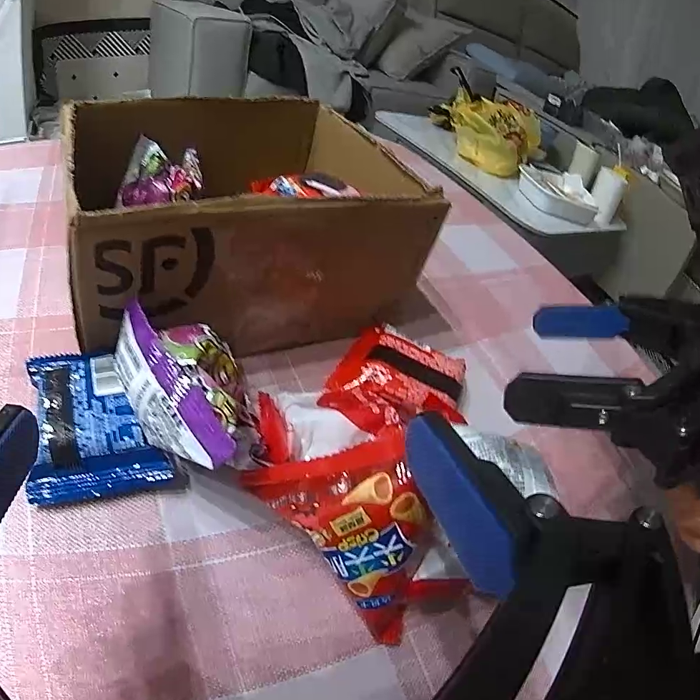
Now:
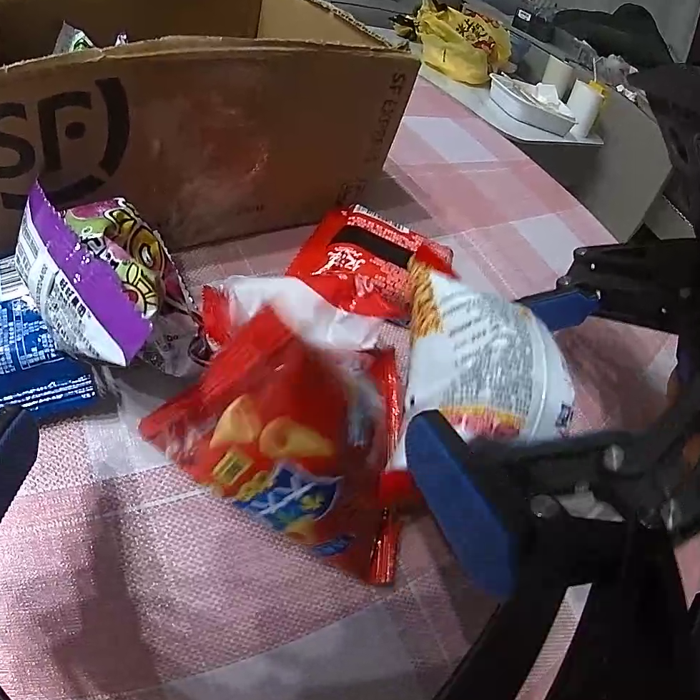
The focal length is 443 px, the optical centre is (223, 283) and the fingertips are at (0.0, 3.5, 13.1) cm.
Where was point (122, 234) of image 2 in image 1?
[208, 359]
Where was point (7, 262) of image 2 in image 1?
[100, 361]
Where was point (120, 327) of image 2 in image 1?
[210, 441]
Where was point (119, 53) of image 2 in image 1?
[211, 208]
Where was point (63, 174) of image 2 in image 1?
[154, 296]
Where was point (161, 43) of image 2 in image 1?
[246, 200]
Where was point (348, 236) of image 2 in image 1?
[379, 353]
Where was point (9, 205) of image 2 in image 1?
[105, 315]
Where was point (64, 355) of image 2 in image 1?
[154, 447]
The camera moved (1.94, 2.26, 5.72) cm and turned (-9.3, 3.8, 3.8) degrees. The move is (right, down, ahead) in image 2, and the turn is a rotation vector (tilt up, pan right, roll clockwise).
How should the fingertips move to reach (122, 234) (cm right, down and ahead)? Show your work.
Match in image 1: (208, 359)
Lens distortion: small
Without the rotation = (208, 359) rotated by (9.3, -3.8, -3.8) degrees = (182, 288)
Parallax in x = 182 - 122 = 60 px
Pixels from centre = 182 - 223 = -41 px
Depth = (focal length × move right - pixels from centre × move ahead) / parallax = (443 × 1.94 - (-41) × 5.72) / 60 = (859.42 - (-234.52)) / 60 = 1093.94 / 60 = 18.2 cm
Right of the camera = (x - centre x) × depth / focal length = (122 - 223) × 18.2 / 443 = -4.1 cm
Down from the camera = (y - centre y) × depth / focal length = (234 - 283) × 18.2 / 443 = -2.0 cm
From the fingertips = (right, down, depth) - fingertips = (-4.1, -2.0, 18.2) - (0.0, 3.5, 13.1) = (-4.1, -5.5, 5.1) cm
Between the fingers? no
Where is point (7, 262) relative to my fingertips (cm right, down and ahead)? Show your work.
Match in image 1: (100, 361)
Lens distortion: too large to triangulate
Depth ≈ 21.6 cm
Right of the camera ≈ -11.5 cm
Down from the camera ≈ -1.1 cm
From the fingertips = (right, down, depth) - fingertips = (-11.5, -1.1, 21.6) - (0.0, 3.5, 13.1) = (-11.5, -4.6, 8.5) cm
Between the fingers? no
